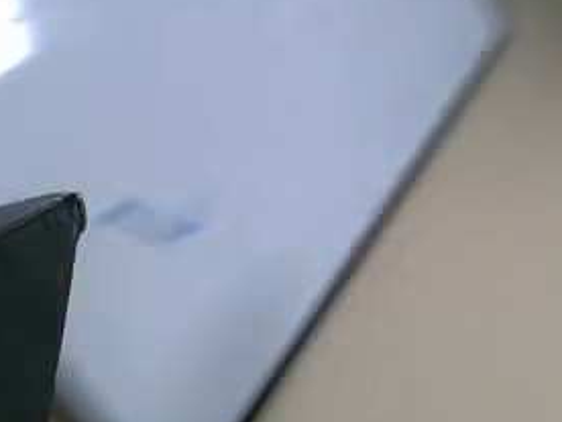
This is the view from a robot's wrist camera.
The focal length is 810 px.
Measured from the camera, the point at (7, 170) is 18.3 centimetres away.
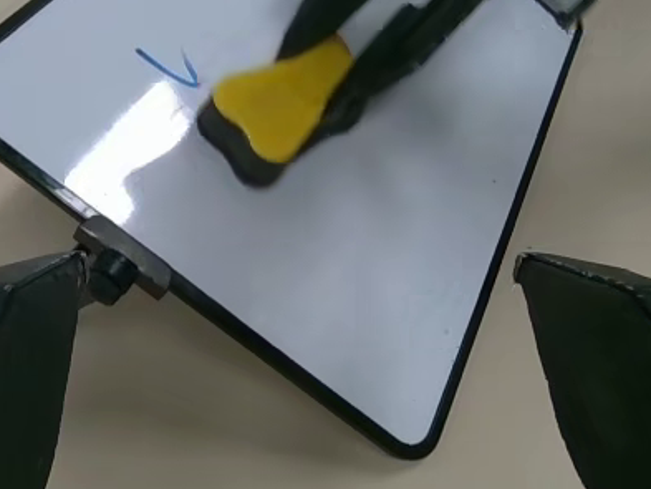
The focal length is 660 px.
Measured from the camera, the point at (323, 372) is 21.6 centimetres away.
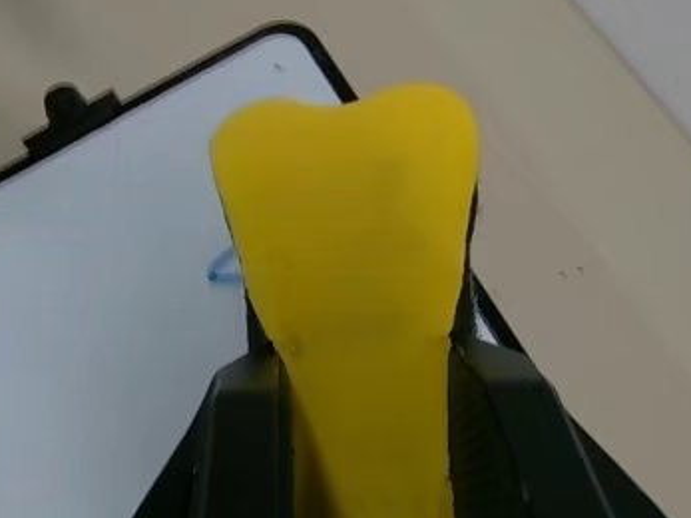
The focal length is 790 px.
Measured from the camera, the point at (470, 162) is 10.3 centimetres away.
